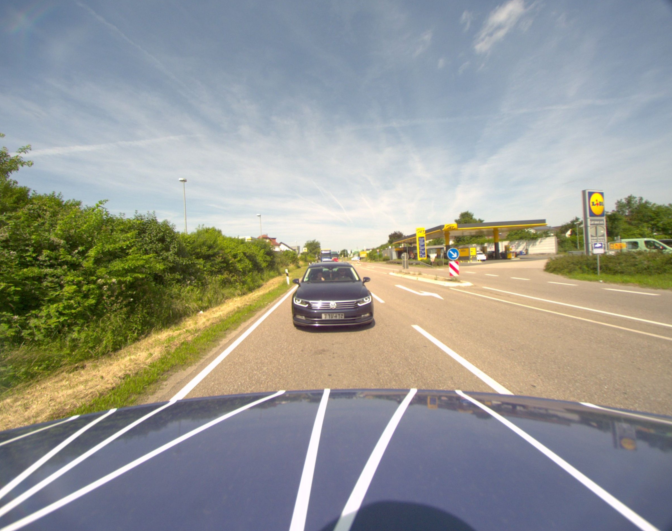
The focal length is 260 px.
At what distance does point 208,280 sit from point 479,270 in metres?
23.3

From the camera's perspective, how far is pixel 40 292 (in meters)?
5.48

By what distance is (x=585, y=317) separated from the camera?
6.72 metres

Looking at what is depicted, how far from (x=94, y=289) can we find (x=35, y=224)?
2.43 metres

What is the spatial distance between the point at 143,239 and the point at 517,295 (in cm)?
1459

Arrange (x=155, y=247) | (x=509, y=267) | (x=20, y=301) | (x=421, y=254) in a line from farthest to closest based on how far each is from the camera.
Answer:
1. (x=421, y=254)
2. (x=509, y=267)
3. (x=155, y=247)
4. (x=20, y=301)

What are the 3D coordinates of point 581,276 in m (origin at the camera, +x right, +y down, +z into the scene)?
(14.24, 0.65, 15.47)

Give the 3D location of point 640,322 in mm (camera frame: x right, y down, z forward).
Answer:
(6870, 1290, 6083)

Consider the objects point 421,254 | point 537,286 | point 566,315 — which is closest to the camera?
point 566,315

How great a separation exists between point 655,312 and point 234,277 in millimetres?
16572

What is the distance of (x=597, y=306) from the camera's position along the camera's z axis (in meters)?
7.93

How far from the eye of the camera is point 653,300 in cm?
866

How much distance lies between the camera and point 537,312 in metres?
7.30

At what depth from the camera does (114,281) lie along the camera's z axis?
21.3 feet

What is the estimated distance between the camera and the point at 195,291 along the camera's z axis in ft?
35.2

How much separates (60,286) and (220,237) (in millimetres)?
12114

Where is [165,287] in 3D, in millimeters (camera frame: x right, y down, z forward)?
(-6729, 865, 9837)

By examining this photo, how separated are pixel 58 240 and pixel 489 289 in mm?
15071

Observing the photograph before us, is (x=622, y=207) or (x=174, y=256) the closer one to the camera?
(x=174, y=256)

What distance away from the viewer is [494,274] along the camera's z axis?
66.3ft

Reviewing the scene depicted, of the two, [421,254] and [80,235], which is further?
[421,254]

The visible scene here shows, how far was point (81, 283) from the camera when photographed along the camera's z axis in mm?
5977

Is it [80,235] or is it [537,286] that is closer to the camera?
[80,235]
